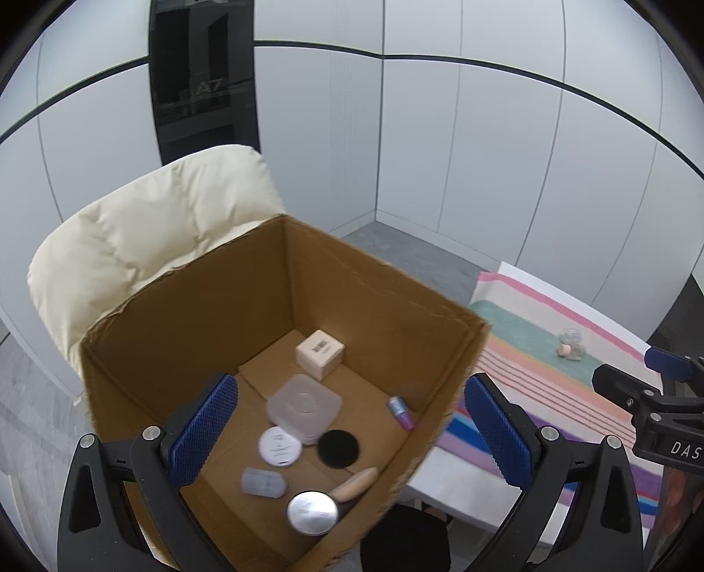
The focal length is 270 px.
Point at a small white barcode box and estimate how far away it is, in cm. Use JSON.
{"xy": [319, 354], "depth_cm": 37.4}
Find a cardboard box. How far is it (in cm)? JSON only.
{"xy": [238, 310], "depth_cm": 33.4}
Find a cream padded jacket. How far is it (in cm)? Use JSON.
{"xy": [184, 209], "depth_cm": 39.8}
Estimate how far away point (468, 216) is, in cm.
122.0
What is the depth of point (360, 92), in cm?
103.0
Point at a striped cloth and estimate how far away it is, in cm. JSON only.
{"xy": [553, 390], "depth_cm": 32.1}
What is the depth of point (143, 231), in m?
0.342
